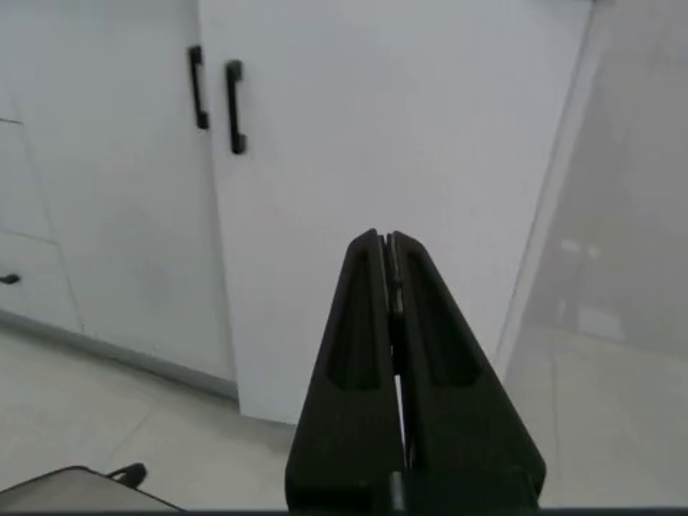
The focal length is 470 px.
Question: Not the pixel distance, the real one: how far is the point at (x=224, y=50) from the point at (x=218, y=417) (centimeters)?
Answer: 68 cm

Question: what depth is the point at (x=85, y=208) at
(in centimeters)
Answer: 80 cm

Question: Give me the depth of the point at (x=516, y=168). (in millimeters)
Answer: 505 mm

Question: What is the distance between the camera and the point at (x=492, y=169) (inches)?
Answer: 20 in

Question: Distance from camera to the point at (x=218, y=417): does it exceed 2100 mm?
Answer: No

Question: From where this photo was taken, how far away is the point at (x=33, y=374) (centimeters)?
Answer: 102 cm

